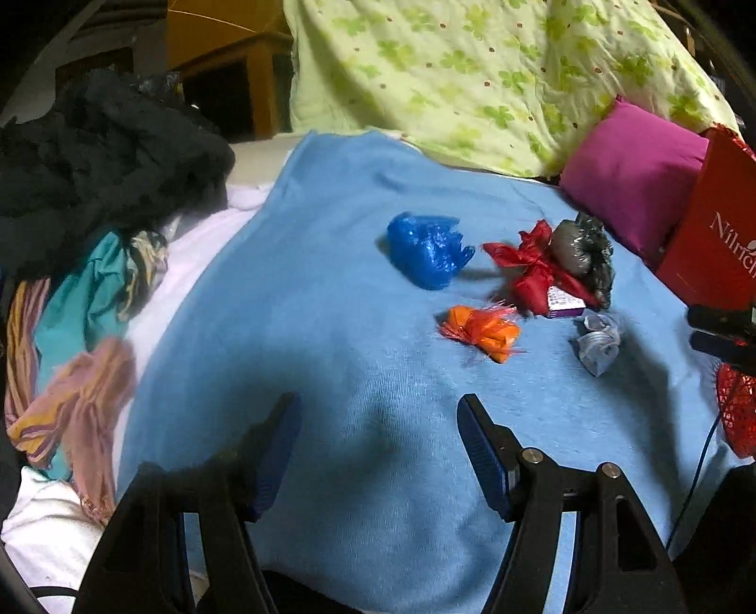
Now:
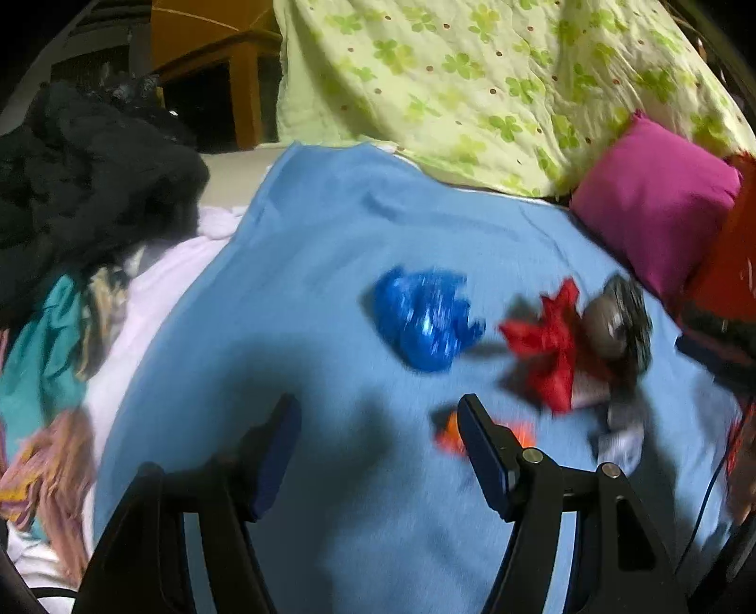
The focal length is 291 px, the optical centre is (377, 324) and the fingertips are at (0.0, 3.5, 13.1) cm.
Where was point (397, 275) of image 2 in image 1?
[405, 216]
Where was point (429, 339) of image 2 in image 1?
[431, 257]
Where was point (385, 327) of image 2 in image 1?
[397, 254]
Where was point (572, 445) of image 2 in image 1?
[555, 344]
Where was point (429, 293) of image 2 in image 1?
[430, 226]
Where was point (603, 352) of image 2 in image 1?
[571, 267]
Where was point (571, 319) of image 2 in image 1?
[545, 246]
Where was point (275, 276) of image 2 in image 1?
[303, 230]
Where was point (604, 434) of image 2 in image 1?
[583, 335]
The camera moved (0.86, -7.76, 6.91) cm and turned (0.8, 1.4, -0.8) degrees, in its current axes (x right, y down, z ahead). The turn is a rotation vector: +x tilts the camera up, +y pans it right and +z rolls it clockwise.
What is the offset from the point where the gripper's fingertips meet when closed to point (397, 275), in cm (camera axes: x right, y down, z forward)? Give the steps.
Same point in image 1: (405, 216)
Lens distortion: too large to triangulate
Depth ≈ 26.0 cm
Right of the camera = (x − centre x) × depth / focal length = (397 − 377) × 26.0 / 291 = 1.8 cm
Down from the camera = (y − centre y) × depth / focal length = (275 − 324) × 26.0 / 291 = -4.4 cm
From the fingertips = (right, down, depth) − fingertips = (1.8, -4.4, 26.0) − (0.0, 3.5, 13.1) = (1.8, -7.9, 12.9) cm
Between the fingers? no
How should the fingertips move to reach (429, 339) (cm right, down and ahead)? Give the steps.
Same point in image 1: (431, 257)
Lens distortion: small
With the camera's turn undone = (431, 257) rotated by (-0.8, -1.4, 0.8) degrees = (424, 262)
Shift in y = 262 − 339 = -77 px
Pixels from centre = 262 − 324 = -62 px
Depth = (focal length × move down − pixels from centre × move ahead) / shift = (291 × (-7.76) − (-62) × 6.91) / (-77) = (-2258.16 − (-428.42)) / (-77) = -1829.74 / (-77) = 23.8 cm
Right of the camera = (x − centre x) × depth / focal length = (429 − 377) × 23.8 / 291 = 4.3 cm
Down from the camera = (y − centre y) × depth / focal length = (339 − 324) × 23.8 / 291 = 1.2 cm
From the fingertips = (right, down, depth) − fingertips = (4.3, 1.2, 23.8) − (0.0, 3.5, 13.1) = (4.3, -2.3, 10.7) cm
Between the fingers? no
